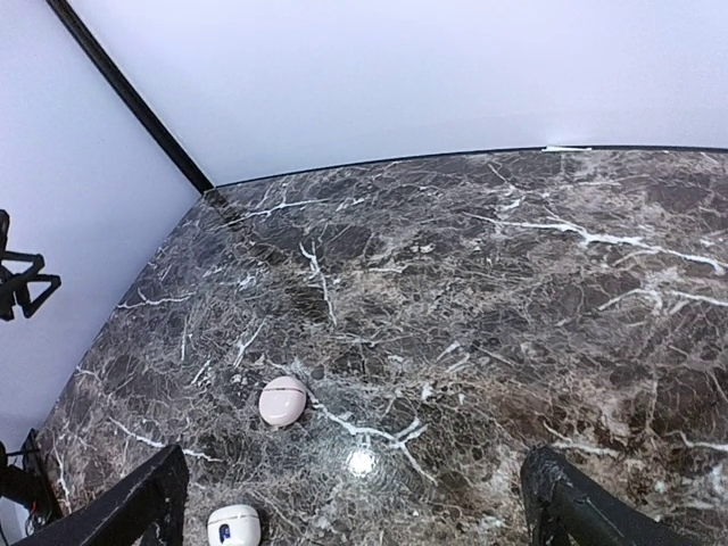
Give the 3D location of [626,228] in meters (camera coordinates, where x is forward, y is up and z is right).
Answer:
(0.304, 0.043, 0.257)

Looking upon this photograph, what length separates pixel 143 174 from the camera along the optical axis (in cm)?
80.7

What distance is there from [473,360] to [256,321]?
272mm

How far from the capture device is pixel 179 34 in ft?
1.821

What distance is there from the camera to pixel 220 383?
1.394 feet

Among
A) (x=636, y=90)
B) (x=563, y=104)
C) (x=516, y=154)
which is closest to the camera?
(x=636, y=90)

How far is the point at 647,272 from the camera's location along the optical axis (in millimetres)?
268

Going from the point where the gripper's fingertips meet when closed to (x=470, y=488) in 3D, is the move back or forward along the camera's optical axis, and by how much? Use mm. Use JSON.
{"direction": "forward", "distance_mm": 143}

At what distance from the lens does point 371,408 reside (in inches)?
12.55

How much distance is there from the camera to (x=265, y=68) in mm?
557

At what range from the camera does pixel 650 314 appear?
24.6 cm

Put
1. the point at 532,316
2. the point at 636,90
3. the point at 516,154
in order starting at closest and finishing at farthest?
the point at 532,316 < the point at 636,90 < the point at 516,154

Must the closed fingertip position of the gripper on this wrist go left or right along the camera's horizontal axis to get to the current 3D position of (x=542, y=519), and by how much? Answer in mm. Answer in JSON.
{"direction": "right", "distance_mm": 48}

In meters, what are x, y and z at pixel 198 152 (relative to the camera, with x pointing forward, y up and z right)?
(0.842, 0.285, -0.366)

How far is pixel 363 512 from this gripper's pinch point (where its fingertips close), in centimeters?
21.1

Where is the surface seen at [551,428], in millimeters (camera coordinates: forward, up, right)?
(237, -109, 140)

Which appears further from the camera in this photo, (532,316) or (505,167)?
(505,167)

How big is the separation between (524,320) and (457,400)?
0.088m

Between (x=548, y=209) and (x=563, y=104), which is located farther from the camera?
(x=563, y=104)

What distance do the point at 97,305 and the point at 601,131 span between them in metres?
0.964

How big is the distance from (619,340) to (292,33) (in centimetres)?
54.5

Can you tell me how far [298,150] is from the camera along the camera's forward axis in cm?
68.3

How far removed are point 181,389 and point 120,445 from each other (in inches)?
5.33

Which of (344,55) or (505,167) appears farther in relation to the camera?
(344,55)

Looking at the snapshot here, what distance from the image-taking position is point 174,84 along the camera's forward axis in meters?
0.673

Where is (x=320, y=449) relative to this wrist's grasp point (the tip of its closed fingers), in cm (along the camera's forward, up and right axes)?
(22.0, -10.0, -2.9)

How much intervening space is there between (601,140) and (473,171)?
176 mm
